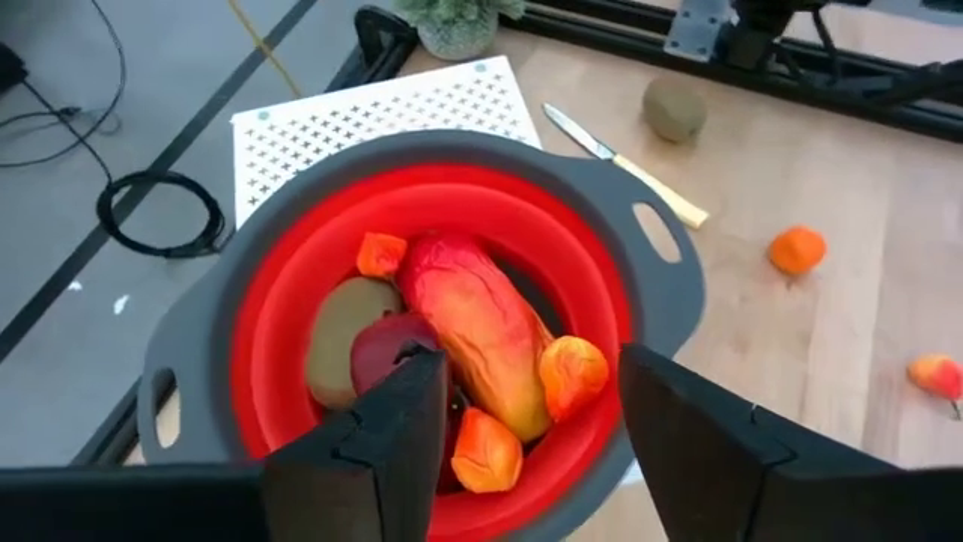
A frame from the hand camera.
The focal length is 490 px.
How far is the dark red ball from the fingertips along the camera's axes (x right, y down, z forward)? Express x, y, z in millimetres as the signed offset from the fingertips to it.
-47, 9, 89
